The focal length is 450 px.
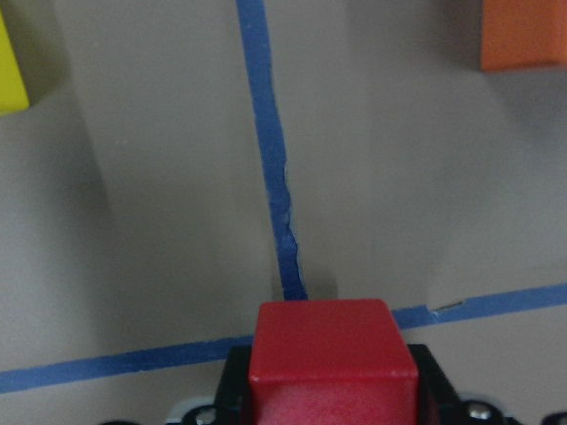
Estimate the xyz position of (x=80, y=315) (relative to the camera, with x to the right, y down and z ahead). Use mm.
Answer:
(-84, 43, 189)

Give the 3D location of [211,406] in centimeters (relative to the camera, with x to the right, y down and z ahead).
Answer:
(-1.9, 5.0, 11.7)

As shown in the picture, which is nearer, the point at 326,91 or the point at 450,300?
the point at 326,91

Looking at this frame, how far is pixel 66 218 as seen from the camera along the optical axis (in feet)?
0.588

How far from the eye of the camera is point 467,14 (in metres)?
0.163

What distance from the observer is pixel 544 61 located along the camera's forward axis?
0.128 m

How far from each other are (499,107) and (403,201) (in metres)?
0.051

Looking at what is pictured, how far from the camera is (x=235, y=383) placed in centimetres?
13.0

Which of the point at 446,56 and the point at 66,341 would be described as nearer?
the point at 446,56

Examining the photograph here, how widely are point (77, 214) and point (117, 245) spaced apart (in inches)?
0.77

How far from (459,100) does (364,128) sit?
0.038 meters

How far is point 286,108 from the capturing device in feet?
0.559

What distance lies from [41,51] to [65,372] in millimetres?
130

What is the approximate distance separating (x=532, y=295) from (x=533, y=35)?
11.0 cm

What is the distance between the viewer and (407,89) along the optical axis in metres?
0.169

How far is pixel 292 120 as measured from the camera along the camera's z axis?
17.2 centimetres

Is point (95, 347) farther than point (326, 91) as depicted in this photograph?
Yes

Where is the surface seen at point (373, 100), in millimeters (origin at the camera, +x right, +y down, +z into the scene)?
(34, -43, 170)

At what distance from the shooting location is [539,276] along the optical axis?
0.188 metres

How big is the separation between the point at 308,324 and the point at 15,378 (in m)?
0.134

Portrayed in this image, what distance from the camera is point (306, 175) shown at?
0.176 meters
